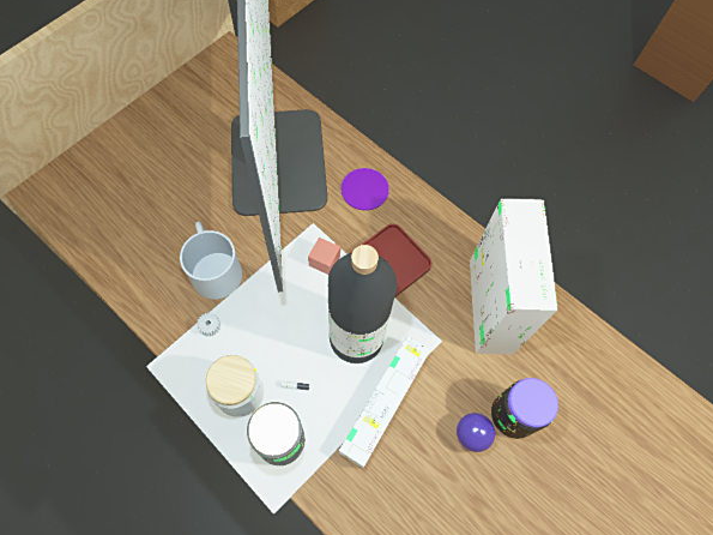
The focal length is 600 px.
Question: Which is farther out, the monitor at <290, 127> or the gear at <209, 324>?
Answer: the monitor

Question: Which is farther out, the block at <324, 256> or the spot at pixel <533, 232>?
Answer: the block at <324, 256>

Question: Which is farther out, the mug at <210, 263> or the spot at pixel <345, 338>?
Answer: the mug at <210, 263>

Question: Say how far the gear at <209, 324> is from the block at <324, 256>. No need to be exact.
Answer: about 0.22 metres

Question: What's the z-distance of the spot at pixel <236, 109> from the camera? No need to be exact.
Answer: about 1.14 metres

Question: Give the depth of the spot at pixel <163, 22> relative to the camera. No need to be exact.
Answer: about 1.07 metres

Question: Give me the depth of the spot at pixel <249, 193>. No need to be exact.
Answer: about 1.06 metres

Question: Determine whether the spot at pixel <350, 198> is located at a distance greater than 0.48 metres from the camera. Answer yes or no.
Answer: yes

